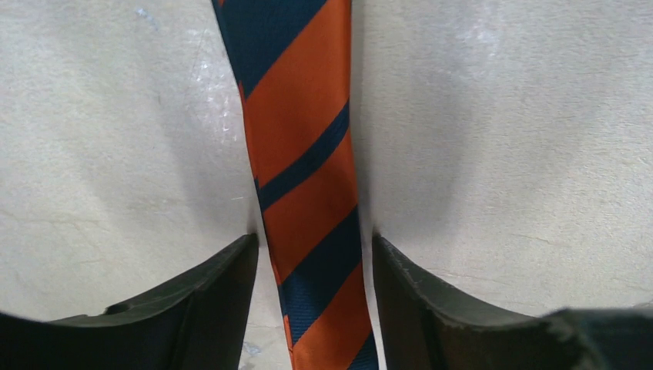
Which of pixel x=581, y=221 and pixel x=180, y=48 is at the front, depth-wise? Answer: Pixel x=180, y=48 sits closer.
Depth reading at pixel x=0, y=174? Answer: That's 5.1 inches.
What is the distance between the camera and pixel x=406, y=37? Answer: Pixel x=406, y=37 sits about 3.9 inches away.
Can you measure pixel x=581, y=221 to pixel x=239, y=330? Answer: My estimate is 5.8 inches.
